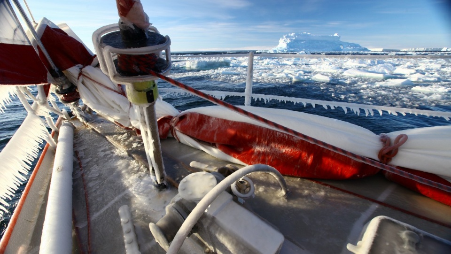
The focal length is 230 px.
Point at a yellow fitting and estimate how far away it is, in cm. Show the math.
Location: (143, 92)
Opposite edges: (127, 96), (158, 90)
Size in the image = √((158 - 127)² + (96 - 90)²) = 32 px
Actual size ≈ 12.1 cm
Depth = focal length × actual size / size in the image = 230 × 12.1 / 32 = 87.0 cm
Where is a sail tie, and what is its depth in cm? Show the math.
Location: (389, 148)
Opposite edges: (379, 160), (400, 134)
Size in the image = √((400 - 379)² + (160 - 134)²) = 33 px
Actual size ≈ 16.1 cm
Depth = focal length × actual size / size in the image = 230 × 16.1 / 33 = 112.2 cm
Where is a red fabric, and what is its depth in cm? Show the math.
Location: (269, 148)
Opposite edges: (172, 121), (377, 172)
Size in the image = √((377 - 172)² + (172 - 121)²) = 211 px
Actual size ≈ 113.5 cm
Depth = focal length × actual size / size in the image = 230 × 113.5 / 211 = 123.7 cm
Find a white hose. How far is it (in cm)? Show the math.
Location: (213, 196)
Opposite edges: (167, 249), (269, 165)
Size in the image = √((269 - 167)² + (249 - 165)²) = 132 px
Actual size ≈ 39.0 cm
Depth = focal length × actual size / size in the image = 230 × 39.0 / 132 = 68.0 cm
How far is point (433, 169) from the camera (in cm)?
104.2
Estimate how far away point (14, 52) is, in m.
1.339
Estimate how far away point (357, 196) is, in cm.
109.5
